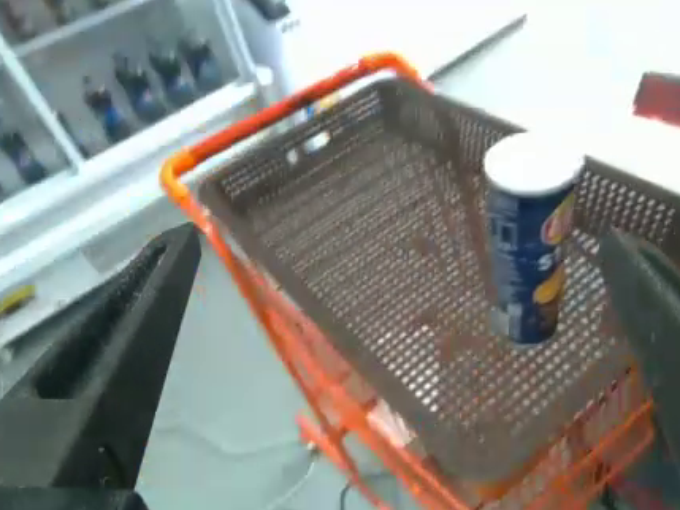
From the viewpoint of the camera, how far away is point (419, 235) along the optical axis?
65.3 cm

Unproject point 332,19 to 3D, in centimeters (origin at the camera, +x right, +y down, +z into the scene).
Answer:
(-2.4, -79.4, 177.9)

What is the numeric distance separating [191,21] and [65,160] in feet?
1.86

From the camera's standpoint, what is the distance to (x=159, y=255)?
11.7 centimetres

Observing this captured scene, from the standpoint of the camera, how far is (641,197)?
52.0 cm

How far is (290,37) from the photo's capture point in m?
1.71

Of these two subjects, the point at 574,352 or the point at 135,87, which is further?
the point at 135,87

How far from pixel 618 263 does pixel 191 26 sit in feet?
5.71

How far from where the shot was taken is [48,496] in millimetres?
66

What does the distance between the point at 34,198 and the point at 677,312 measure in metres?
1.74

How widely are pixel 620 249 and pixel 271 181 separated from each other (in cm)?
66.4

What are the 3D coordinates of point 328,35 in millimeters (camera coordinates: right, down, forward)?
(-35, -746, 1789)

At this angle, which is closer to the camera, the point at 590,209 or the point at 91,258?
the point at 590,209

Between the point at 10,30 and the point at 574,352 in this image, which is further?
the point at 10,30

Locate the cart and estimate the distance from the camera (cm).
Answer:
(325, 219), 71.6 cm

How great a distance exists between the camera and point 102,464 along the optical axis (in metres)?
0.08

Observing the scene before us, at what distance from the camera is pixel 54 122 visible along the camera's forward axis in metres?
1.49

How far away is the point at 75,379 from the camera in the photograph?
90 mm
